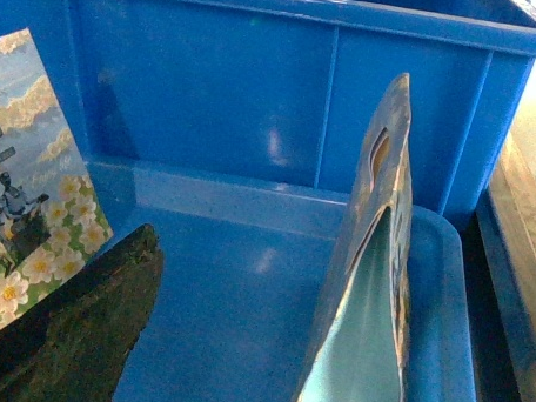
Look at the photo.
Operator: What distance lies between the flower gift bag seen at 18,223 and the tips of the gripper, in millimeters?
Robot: 251
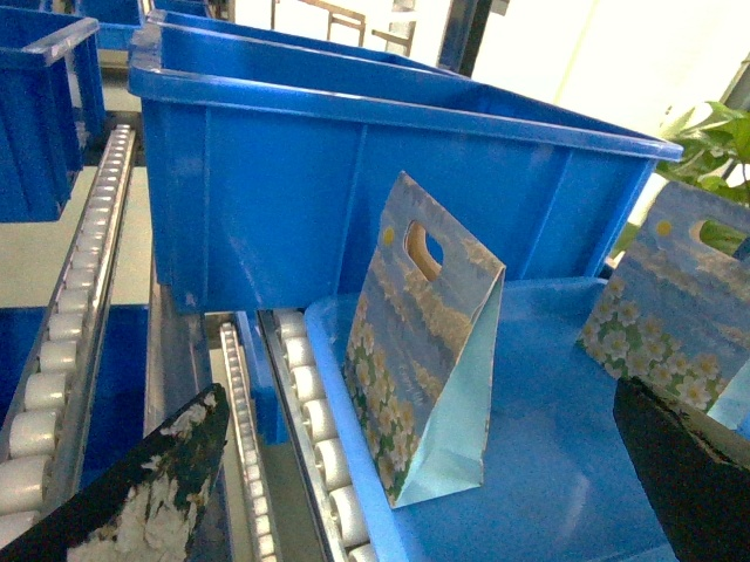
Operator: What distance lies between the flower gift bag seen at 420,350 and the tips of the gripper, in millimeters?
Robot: 139
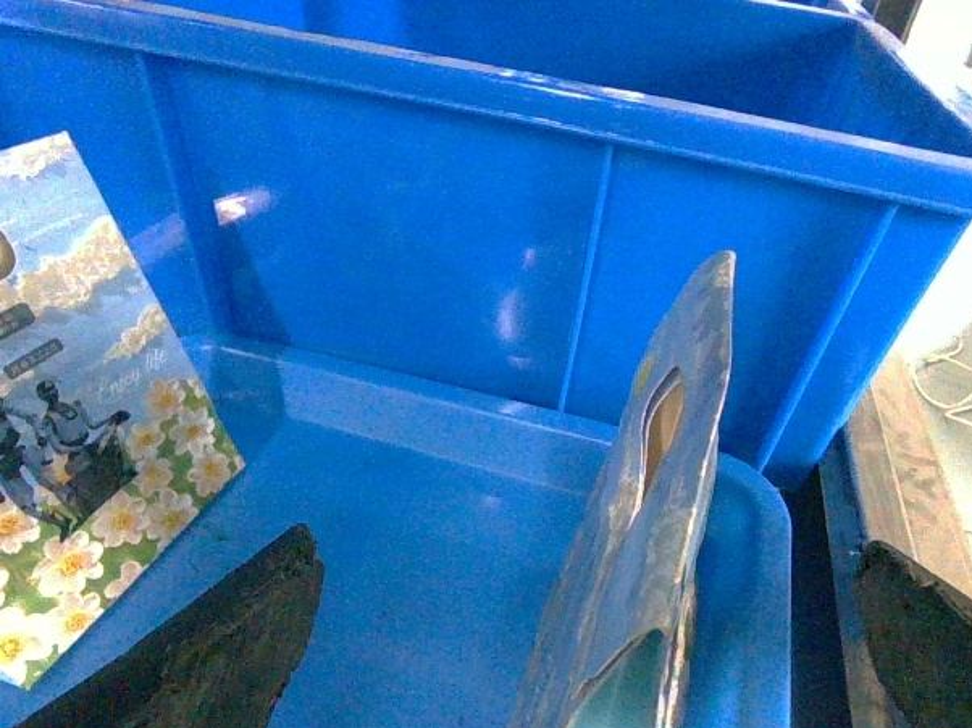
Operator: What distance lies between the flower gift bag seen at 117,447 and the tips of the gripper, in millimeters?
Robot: 225
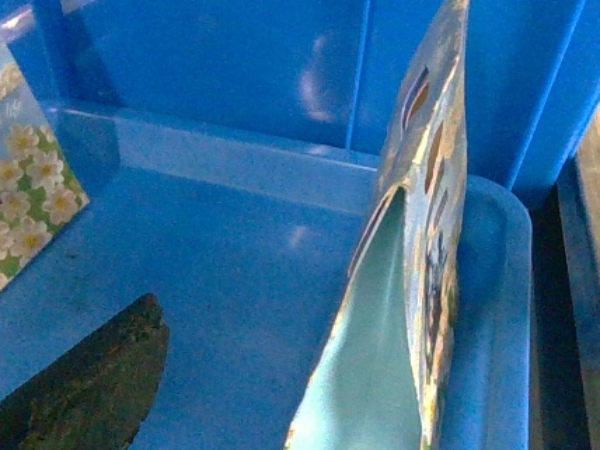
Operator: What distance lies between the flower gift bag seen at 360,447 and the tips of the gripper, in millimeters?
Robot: 113
